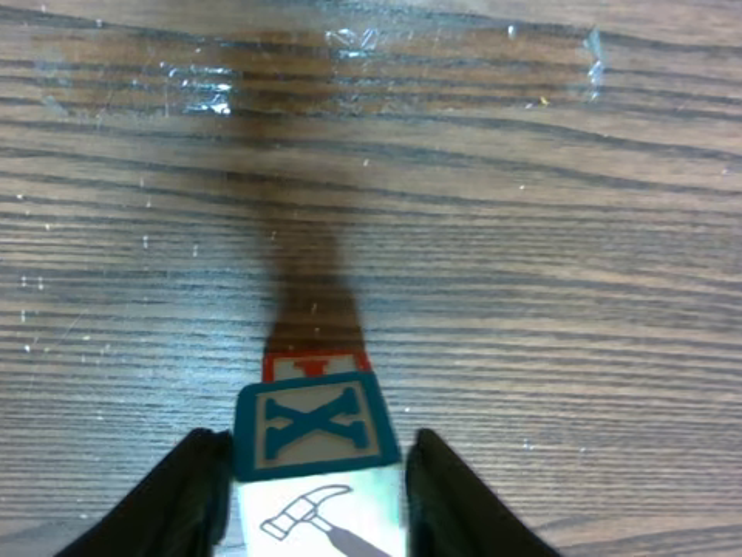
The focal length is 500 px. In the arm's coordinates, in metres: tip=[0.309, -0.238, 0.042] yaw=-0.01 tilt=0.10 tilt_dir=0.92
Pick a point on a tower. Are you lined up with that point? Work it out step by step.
Tower: at (316, 426)
Spot straight below the gripper: (296, 457)
Offset right in the image ≈ 0.004 m
Offset up in the image ≈ 0.004 m
Image right, in the arm's axes = (cos(yaw), sin(yaw)) = (cos(-0.01), sin(-0.01)) = (1.000, -0.010)
Image up, in the arm's axes = (-sin(yaw), cos(yaw)) = (0.010, 1.000)
Move = offset right × image right + offset up × image up = 0.004 × (1.000, -0.010) + 0.004 × (0.010, 1.000) = (0.004, 0.004) m
New position = tip + move = (0.309, -0.238) + (0.004, 0.004) = (0.313, -0.234) m
Length of the move = √(0.004² + 0.004²) = 0.006 m
Lined up (within 0.02 m)? 0.006 < 0.02, so yes
